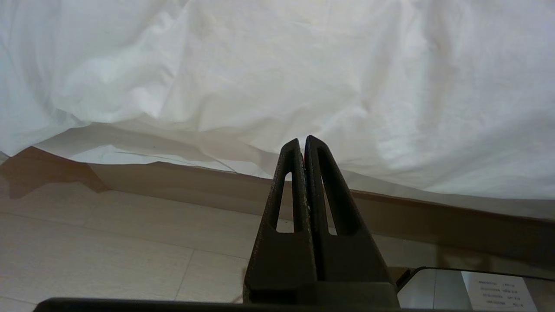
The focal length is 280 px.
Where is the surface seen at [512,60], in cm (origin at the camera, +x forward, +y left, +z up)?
(29.2, -24.5, 10.3)

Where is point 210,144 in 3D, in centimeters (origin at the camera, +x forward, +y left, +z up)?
(49.8, 11.8, 2.8)

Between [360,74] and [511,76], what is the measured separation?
16.1 centimetres

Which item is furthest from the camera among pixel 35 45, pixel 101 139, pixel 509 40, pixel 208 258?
pixel 208 258

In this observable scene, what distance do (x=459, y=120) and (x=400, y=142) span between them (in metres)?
0.07

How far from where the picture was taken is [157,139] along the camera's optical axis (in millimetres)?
540

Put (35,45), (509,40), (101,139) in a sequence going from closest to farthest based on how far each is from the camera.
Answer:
(509,40)
(35,45)
(101,139)

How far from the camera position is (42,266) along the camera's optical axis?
0.73 meters

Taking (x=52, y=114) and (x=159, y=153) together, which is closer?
(x=52, y=114)

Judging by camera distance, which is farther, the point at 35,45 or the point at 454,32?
the point at 35,45

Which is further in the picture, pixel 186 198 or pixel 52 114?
pixel 186 198

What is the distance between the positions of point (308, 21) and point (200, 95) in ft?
0.52

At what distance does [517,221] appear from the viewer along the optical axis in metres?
0.54

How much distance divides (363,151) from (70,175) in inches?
36.15

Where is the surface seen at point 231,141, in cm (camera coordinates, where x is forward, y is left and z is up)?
(47.7, 7.8, 3.0)

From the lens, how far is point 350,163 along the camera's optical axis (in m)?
0.36

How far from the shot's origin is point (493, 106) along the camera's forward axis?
321 millimetres

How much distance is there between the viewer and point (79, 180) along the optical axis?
861mm

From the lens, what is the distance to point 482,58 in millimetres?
294

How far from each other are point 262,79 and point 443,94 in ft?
0.68

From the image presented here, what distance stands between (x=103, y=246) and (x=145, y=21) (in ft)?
2.13

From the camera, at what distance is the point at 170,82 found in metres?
0.36

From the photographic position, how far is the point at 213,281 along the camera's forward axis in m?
0.70
